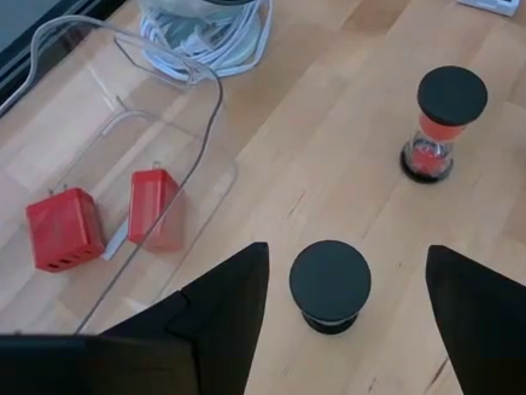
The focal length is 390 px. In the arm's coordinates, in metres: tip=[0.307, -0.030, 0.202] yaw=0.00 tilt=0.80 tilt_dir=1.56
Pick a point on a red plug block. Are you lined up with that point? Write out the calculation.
Red plug block: pixel (63, 222)
Going straight down, the gripper lands at: (328, 319)
Offset right in the image ≈ -0.208 m
Offset up in the image ≈ 0.084 m
Image right, in the arm's axes = (cos(yaw), sin(yaw)) = (cos(0.00), sin(0.00)) = (1.000, 0.000)
Image up, in the arm's axes = (-sin(yaw), cos(yaw)) = (0.000, 1.000)
Move = offset right × image right + offset up × image up = -0.208 × (1.000, 0.000) + 0.084 × (0.000, 1.000) = (-0.208, 0.084) m
New position = tip + move = (0.307, -0.030) + (-0.208, 0.084) = (0.099, 0.054) m
Length of the move = √((-0.208)² + 0.084²) = 0.224 m
Lined up (within 0.02 m)? 0.224 ≥ 0.02, so no
